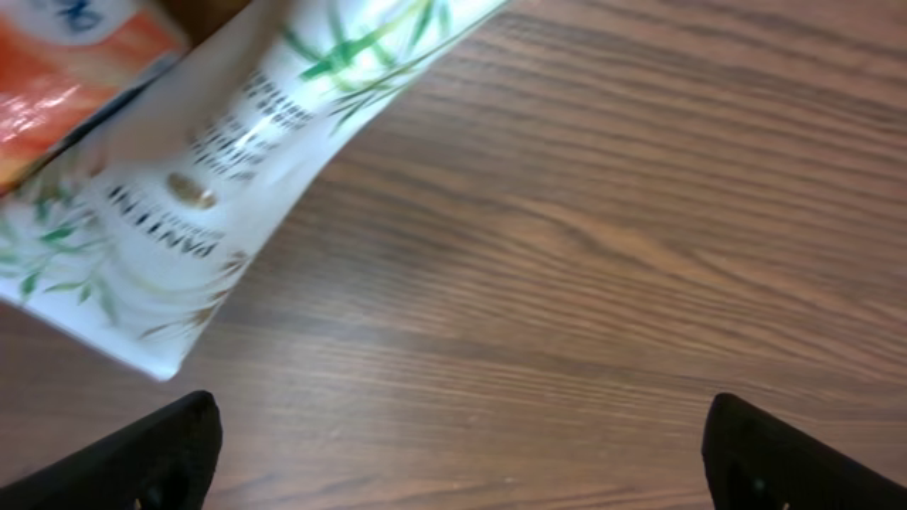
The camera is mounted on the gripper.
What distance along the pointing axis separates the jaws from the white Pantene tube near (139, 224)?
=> around 1.8 in
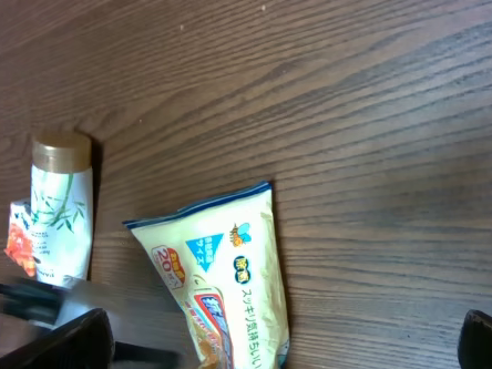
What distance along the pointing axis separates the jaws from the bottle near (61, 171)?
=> around 9.2 in
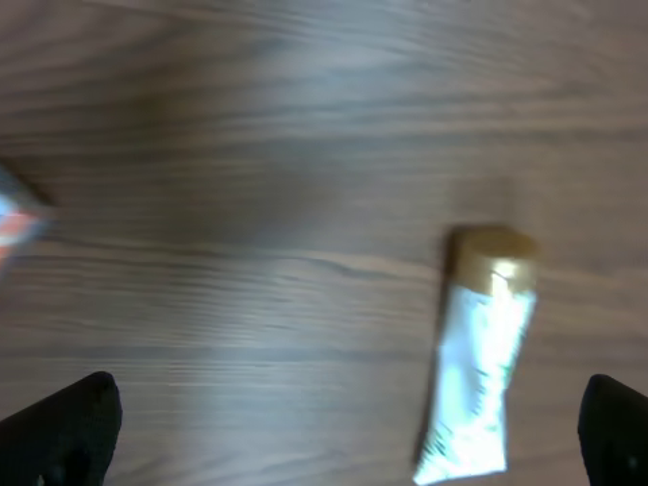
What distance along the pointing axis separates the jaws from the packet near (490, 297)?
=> around 5.9 in
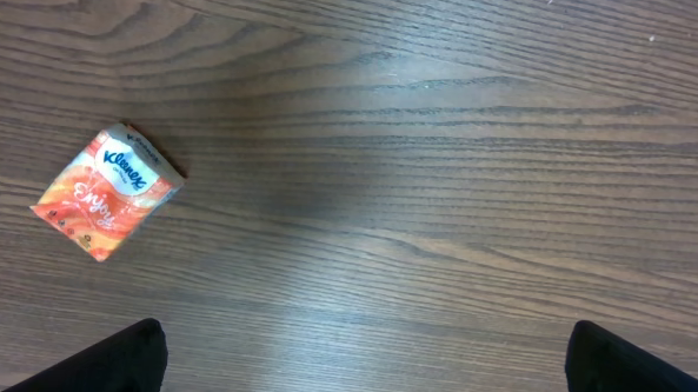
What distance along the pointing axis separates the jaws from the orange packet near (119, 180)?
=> around 5.6 in
